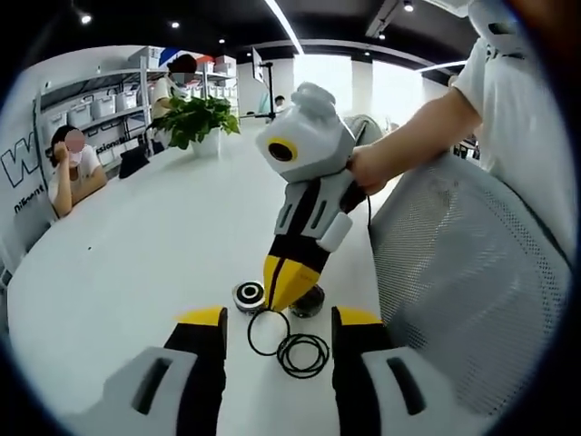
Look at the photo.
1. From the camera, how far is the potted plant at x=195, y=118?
approx. 64.1 cm
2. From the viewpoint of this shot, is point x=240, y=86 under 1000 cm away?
yep
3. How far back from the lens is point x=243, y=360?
approx. 15.6 cm
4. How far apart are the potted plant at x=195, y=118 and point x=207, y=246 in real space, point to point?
approx. 62.5 cm
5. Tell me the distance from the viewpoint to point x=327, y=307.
approx. 20.9 cm
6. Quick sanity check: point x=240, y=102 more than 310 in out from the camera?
nope
